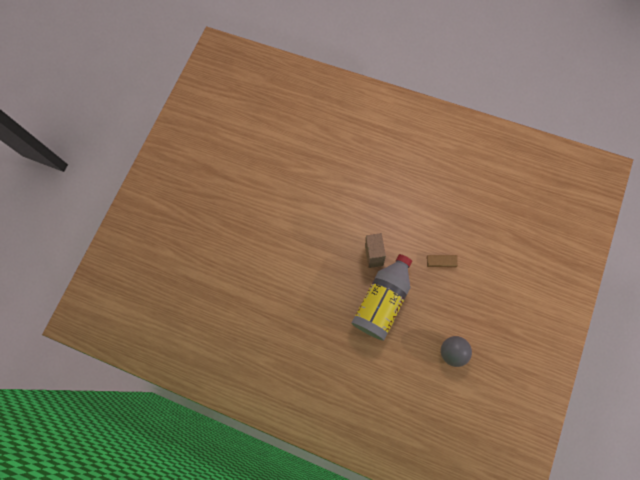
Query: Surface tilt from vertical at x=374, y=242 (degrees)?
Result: 90
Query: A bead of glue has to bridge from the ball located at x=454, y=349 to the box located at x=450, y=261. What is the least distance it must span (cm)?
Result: 14
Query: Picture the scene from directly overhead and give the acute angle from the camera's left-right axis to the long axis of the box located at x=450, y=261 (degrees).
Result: 1
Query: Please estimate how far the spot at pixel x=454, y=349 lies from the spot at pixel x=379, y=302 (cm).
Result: 16
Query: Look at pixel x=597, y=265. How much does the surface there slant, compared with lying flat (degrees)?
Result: 0
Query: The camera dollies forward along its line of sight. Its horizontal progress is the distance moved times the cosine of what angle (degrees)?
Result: 73
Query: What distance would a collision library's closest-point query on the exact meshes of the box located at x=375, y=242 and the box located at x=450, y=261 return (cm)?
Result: 9
